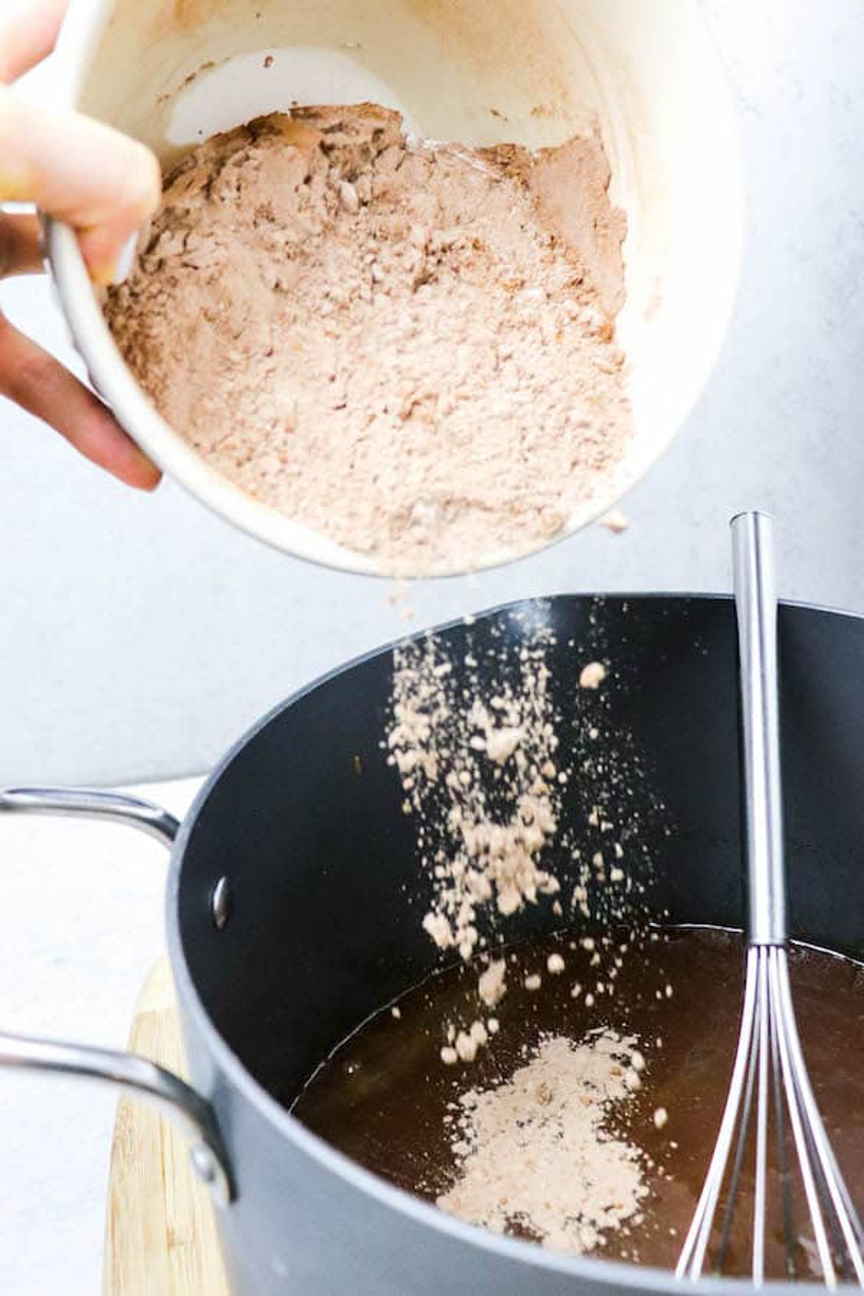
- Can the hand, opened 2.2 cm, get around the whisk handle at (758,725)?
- yes
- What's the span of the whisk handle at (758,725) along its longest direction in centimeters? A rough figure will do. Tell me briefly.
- Probably 12 cm.
